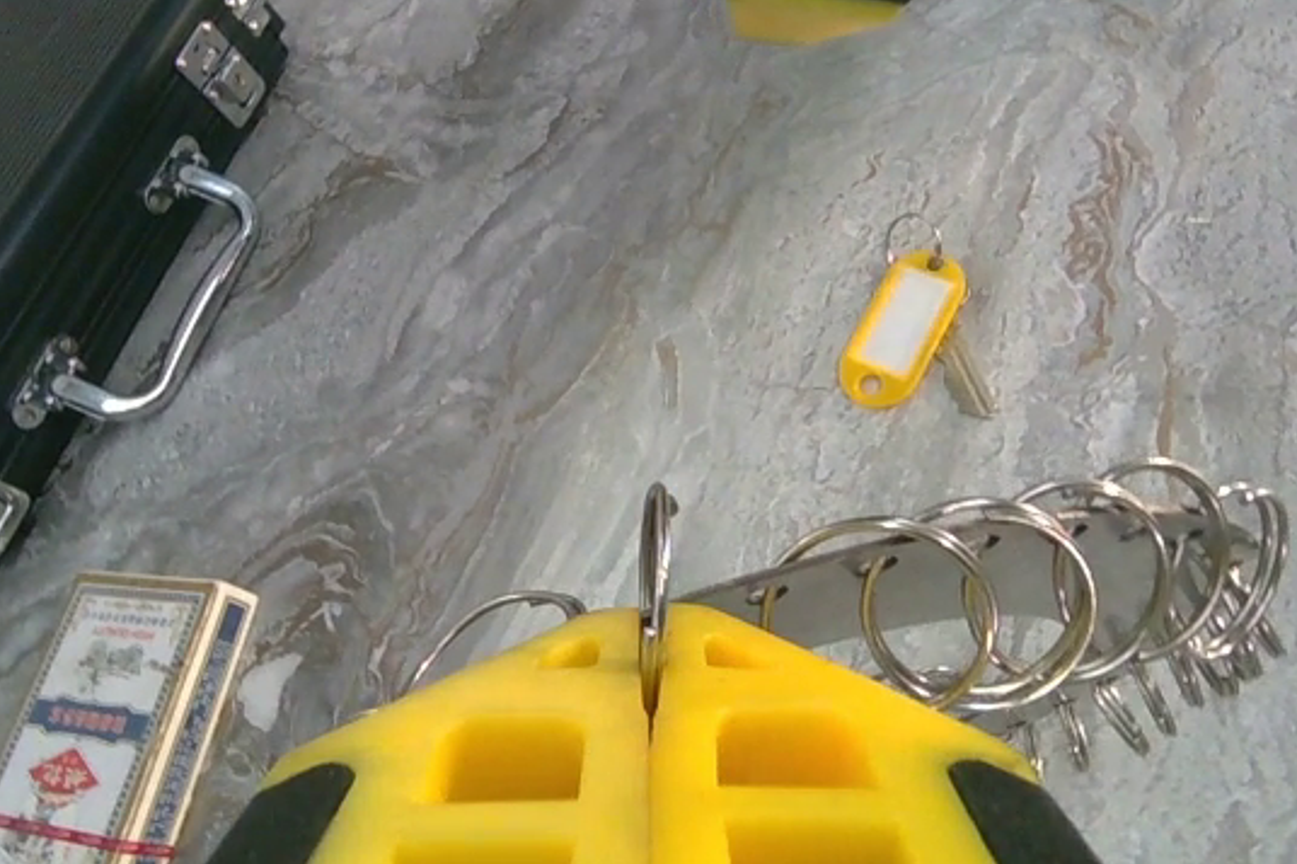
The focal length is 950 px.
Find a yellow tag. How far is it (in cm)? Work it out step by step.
Position in the image: (918, 301)
Edges: (861, 405), (940, 258)
Size in pixels = sqrt((940 - 861)^2 + (405 - 258)^2) = 167 px
Actual size ≈ 4.7 cm
Distance from the camera = focal length * actual size / size in pixels = 950 * 4.7 / 167 = 26.7 cm
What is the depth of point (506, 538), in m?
0.272
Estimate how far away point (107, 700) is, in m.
0.267
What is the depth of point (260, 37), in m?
0.420
